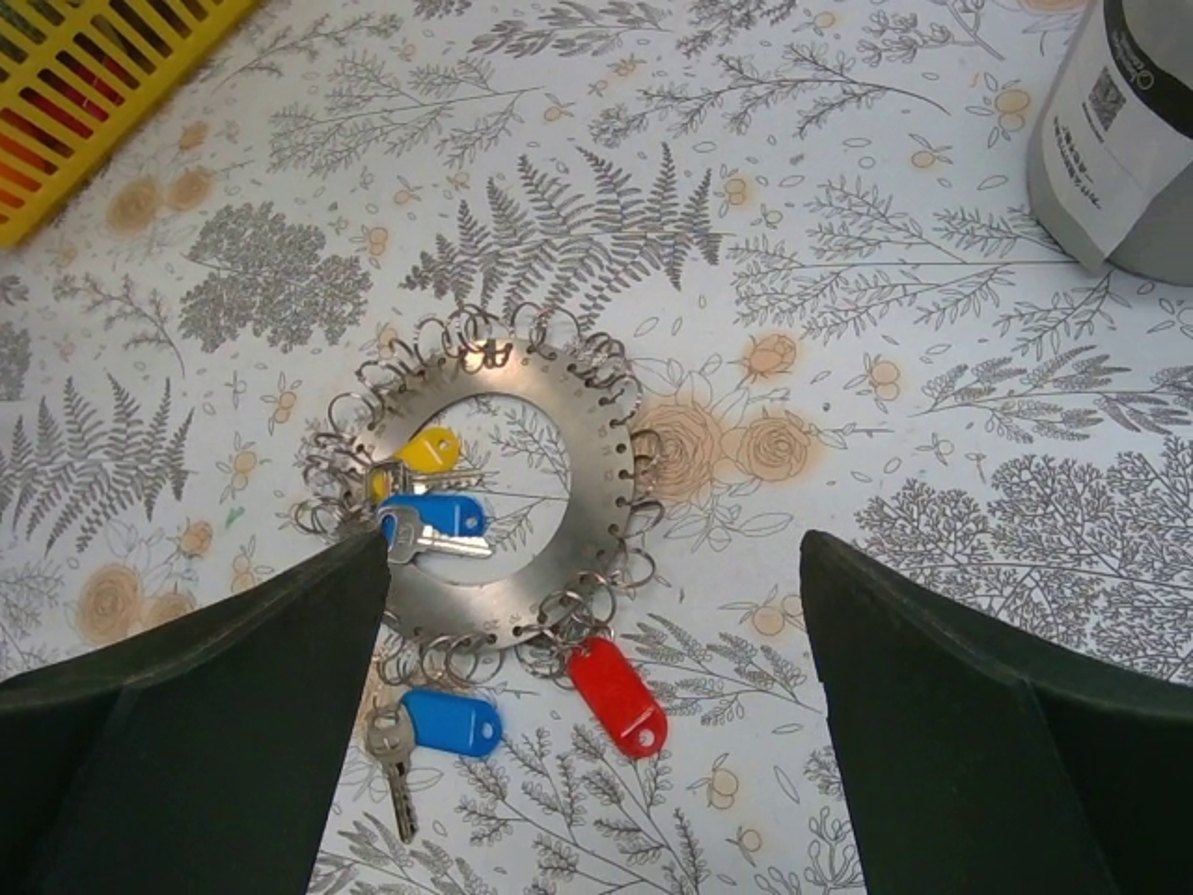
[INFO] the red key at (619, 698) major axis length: 48 mm
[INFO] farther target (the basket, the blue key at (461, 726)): the basket
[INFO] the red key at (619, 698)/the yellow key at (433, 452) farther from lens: the yellow key
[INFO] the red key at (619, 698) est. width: 22 mm
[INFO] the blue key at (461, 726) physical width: 21 mm
